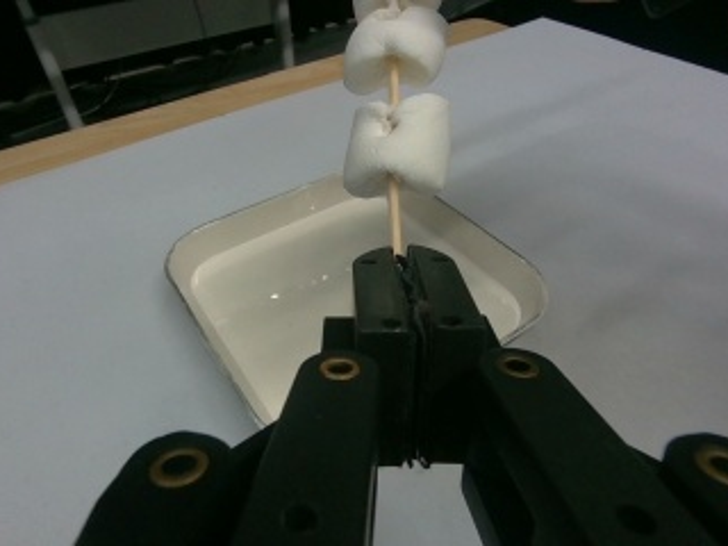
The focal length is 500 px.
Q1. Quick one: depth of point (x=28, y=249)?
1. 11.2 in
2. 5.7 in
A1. 1. 11.2 in

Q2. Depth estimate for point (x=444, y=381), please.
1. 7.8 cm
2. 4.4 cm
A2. 1. 7.8 cm

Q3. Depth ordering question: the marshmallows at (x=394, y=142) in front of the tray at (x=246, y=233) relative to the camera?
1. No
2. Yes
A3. 2. Yes

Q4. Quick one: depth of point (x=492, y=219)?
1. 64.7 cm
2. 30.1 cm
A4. 2. 30.1 cm

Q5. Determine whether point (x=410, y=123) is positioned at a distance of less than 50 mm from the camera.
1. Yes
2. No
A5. 2. No

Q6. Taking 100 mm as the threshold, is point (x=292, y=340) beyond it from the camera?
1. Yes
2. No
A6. 1. Yes

